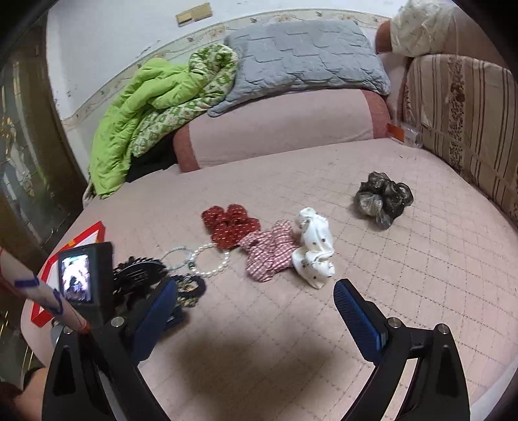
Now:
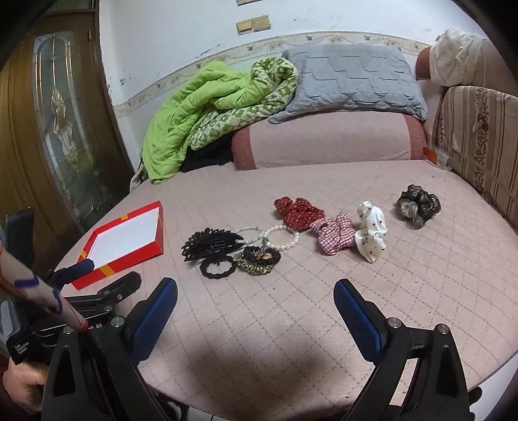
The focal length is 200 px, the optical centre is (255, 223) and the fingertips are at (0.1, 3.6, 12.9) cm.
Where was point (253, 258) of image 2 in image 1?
[177, 290]
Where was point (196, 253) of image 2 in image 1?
[123, 287]
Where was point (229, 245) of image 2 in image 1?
[151, 276]
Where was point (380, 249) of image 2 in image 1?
[323, 277]
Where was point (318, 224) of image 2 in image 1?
[247, 241]
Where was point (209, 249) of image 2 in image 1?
[133, 282]
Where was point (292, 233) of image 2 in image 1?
[222, 253]
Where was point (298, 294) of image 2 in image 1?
[220, 339]
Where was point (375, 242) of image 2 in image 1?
[314, 270]
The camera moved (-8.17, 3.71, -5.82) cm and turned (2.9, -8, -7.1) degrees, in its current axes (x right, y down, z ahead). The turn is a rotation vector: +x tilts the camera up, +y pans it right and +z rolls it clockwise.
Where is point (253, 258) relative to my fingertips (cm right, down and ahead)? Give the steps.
In image 1: (177, 290)
Lens distortion: too large to triangulate
Depth ~ 29.9 cm
Right of the camera = (x - centre x) * depth / focal length = (253 - 255) * 29.9 / 200 = -0.3 cm
Down from the camera = (y - centre y) * depth / focal length = (258 - 223) * 29.9 / 200 = 5.2 cm
Offset = (right, down, depth) - fingertips = (-0.3, 5.2, 29.9) - (0.1, 3.6, 12.9) = (-0.4, 1.6, 17.0) cm
Between the fingers? no
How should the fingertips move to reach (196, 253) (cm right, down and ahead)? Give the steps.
In image 1: (123, 287)
Lens distortion: too large to triangulate
Depth ~ 32.2 cm
Right of the camera ~ -9.8 cm
Down from the camera ~ 5.0 cm
Offset = (right, down, depth) - fingertips = (-9.8, 5.0, 32.2) - (0.1, 3.6, 12.9) = (-9.9, 1.4, 19.3) cm
Between the fingers? no
